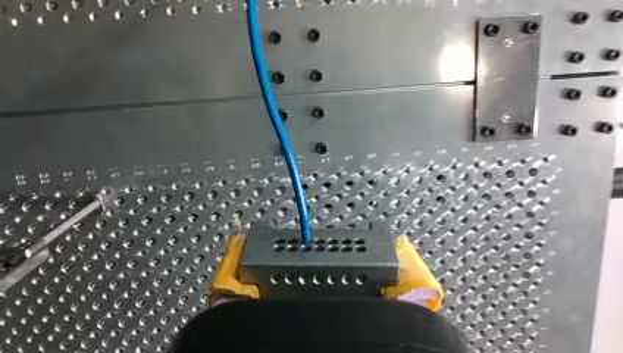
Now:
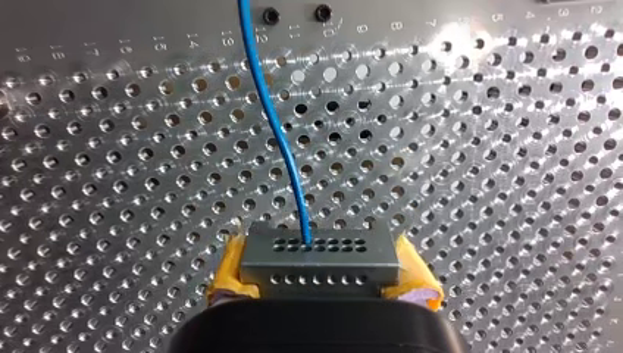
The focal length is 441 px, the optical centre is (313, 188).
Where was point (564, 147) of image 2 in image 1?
[494, 237]
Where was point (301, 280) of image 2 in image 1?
moved
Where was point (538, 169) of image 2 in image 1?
[475, 252]
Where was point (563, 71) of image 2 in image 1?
[490, 186]
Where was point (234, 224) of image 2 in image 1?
hidden
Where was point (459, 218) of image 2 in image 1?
hidden
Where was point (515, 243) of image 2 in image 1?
[460, 303]
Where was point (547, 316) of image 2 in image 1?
out of view
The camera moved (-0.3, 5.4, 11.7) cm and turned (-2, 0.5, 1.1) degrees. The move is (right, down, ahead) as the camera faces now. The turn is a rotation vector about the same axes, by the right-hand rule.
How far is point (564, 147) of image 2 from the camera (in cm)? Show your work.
In image 1: (494, 237)
Lens distortion: small
Without the rotation = (494, 237) rotated by (2, -0.5, -1.1) degrees = (490, 218)
Parallax in x = 490 − 564 = -74 px
Pixels from centre = 490 − 313 = 177 px
Depth = (focal length × move right − pixels from centre × move ahead) ÷ parallax = (441 × (-0.3) − 177 × 11.7) ÷ (-74) = (-132.3 − 2070.9) ÷ (-74) = -2203.2 ÷ (-74) = 29.8 cm
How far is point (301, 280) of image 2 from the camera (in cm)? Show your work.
In image 1: it moved, so can't triangulate
Depth ≈ 11.4 cm
